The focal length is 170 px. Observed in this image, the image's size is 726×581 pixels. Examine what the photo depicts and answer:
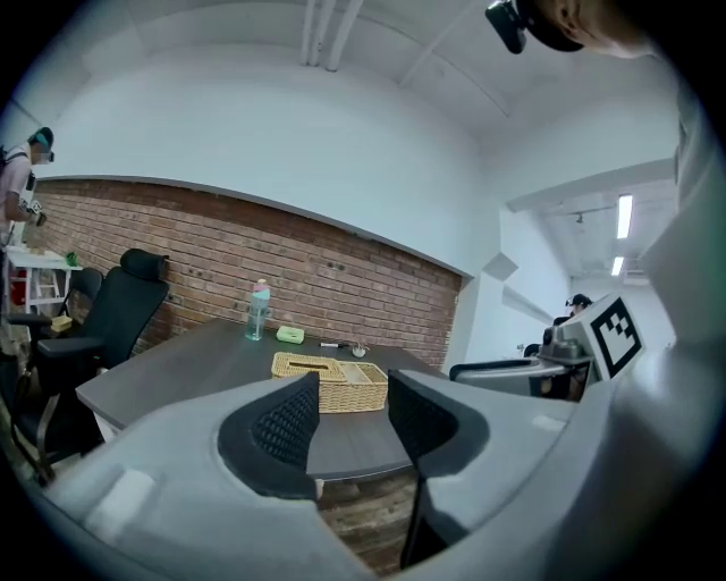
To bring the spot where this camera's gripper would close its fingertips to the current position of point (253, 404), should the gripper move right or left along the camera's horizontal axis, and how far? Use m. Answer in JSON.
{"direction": "left", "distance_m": 0.061}

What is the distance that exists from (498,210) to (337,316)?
155.6 centimetres

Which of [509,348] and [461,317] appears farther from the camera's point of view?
[509,348]

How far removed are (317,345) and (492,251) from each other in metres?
1.46

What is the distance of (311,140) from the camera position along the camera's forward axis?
31.95 inches

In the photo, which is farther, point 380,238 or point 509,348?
point 509,348

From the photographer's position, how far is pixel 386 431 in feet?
1.13

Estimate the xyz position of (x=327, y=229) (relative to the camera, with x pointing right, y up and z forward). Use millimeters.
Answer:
(-211, 363, 1008)

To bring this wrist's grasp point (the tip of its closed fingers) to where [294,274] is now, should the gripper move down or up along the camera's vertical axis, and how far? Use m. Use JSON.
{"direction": "up", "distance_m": 0.139}

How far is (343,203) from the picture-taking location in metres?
0.90

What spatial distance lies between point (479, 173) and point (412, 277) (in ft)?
4.66

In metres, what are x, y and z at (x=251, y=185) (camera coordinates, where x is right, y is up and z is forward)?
(-0.575, 0.540, 0.722)

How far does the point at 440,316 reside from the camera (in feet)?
4.40

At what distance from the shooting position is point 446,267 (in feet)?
4.07

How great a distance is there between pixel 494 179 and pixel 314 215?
1806mm

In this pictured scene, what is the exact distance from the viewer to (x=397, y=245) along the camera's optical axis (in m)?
1.06

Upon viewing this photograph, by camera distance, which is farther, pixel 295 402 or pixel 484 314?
pixel 484 314

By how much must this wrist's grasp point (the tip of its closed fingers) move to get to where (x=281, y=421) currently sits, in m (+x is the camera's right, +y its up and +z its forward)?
(-0.050, -0.016, -0.038)

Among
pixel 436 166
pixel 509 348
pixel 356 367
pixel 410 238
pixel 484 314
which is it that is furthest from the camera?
pixel 509 348

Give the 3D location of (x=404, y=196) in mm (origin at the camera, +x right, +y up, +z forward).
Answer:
(282, 608, 1033)

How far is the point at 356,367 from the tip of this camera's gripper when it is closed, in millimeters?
445

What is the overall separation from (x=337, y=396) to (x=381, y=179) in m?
1.14

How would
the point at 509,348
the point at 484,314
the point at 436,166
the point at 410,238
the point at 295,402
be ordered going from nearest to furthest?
the point at 295,402, the point at 410,238, the point at 436,166, the point at 484,314, the point at 509,348

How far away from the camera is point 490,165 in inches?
51.32

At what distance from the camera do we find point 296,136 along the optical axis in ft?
2.56

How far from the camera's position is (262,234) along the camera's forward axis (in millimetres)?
879

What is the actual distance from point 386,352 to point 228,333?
867 mm
